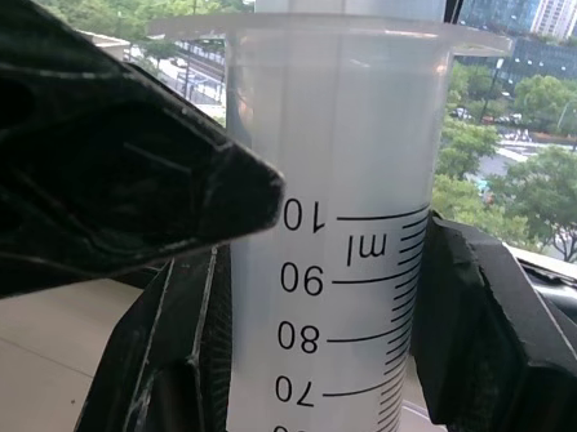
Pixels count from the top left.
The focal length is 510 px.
Operator: Which of the two, the point at (239, 321) or the point at (70, 382), is further from the camera? Reply in plain English.
Robot: The point at (70, 382), by depth.
Operator: Tell me the distance between the camera and the point at (402, 315). Reply in plain English.
Robot: Close to 8.5 cm.
Operator: Give me the range from the camera to the point at (483, 240). Reply in plain English.
Robot: It's about 8.2 cm away.
Operator: How far off is the point at (402, 271) from whoever took this picture? Reply in plain English.
Robot: 8.1 cm.
Operator: How far off is the point at (338, 125) from whoever took this picture? Reply in plain English.
Robot: Estimated at 7.3 cm.
Operator: How far do you reckon the point at (402, 271) is from the point at (325, 378)? Reply in plain English.
Robot: Best guess: 2.1 cm.
Operator: Please tell me the depth of the point at (325, 378) as seen from the camera. Reply in plain English.
Robot: The camera is 8.3 cm from the point at (325, 378).
